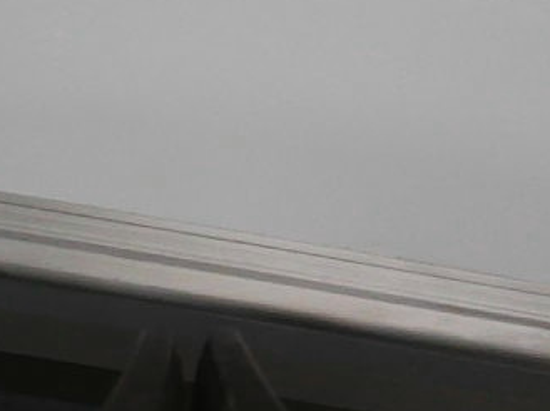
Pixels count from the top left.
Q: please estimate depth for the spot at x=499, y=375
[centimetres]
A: 20.4 centimetres.
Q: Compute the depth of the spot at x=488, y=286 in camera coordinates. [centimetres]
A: 21.4 centimetres.
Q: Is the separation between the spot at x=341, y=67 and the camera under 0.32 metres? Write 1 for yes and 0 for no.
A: 1
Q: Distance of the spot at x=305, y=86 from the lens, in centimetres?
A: 20.8 centimetres.
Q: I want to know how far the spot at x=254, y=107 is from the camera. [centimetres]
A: 20.6 centimetres.
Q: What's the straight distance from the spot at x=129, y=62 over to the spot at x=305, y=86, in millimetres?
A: 45 millimetres.
